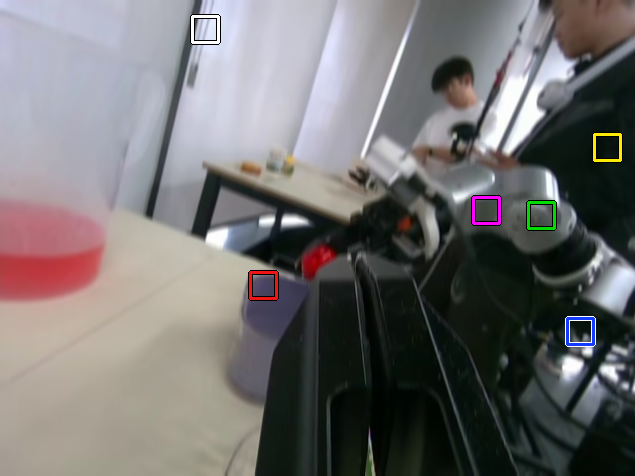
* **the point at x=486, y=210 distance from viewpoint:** 35.8 centimetres
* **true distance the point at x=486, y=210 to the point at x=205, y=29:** 118.5 centimetres
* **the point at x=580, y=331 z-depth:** 38.6 centimetres
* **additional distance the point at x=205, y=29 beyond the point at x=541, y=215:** 87.8 centimetres
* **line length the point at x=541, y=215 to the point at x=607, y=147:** 68.0 centimetres
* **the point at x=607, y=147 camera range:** 83.5 centimetres
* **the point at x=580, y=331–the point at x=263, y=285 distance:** 33.3 centimetres
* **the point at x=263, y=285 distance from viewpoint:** 44.9 centimetres
